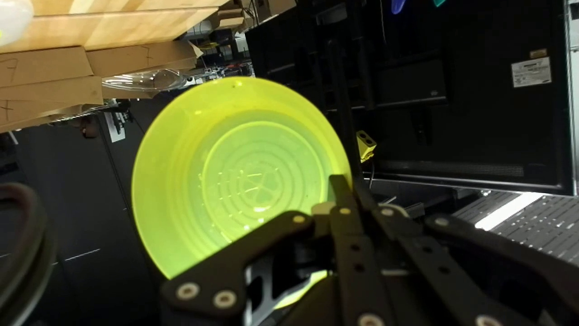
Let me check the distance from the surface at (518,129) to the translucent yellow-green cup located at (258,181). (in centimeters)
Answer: My estimate is 110.8 centimeters.
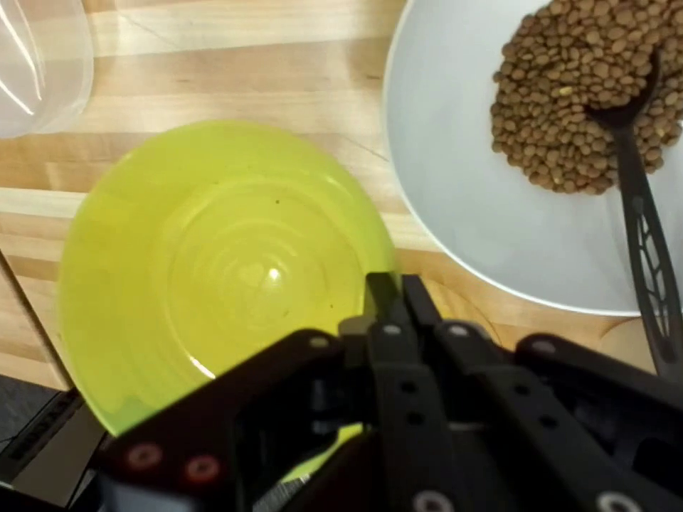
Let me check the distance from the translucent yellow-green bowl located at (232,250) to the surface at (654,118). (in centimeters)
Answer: My estimate is 19.5 centimeters.
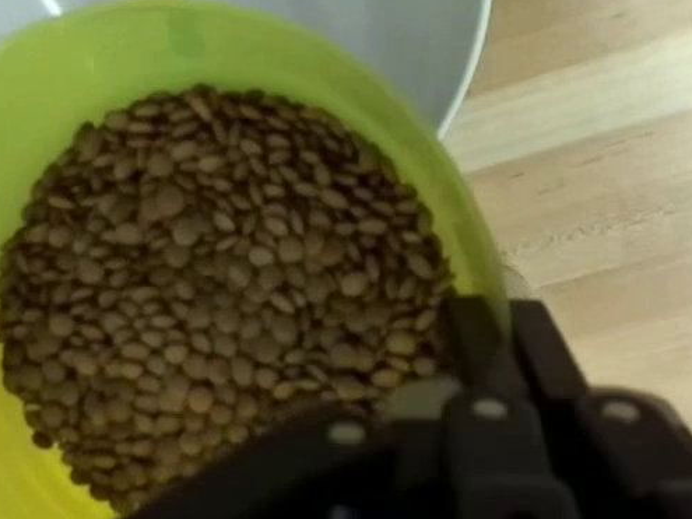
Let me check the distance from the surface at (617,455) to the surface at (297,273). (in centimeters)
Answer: My estimate is 9.3 centimeters.
